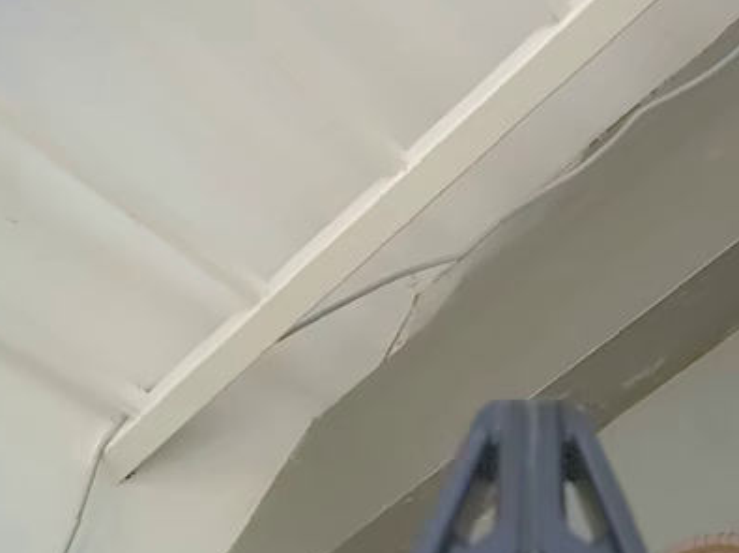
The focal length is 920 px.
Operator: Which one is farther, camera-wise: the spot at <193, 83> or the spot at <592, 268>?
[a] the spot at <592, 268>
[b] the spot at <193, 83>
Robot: [b] the spot at <193, 83>
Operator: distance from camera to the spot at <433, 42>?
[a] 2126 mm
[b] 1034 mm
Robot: [b] 1034 mm
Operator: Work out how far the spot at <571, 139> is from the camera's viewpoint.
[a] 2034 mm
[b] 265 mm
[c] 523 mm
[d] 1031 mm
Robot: [d] 1031 mm
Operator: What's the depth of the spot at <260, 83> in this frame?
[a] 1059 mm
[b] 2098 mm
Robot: [a] 1059 mm
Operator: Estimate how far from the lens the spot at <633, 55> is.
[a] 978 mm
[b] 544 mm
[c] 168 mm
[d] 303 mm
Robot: [a] 978 mm
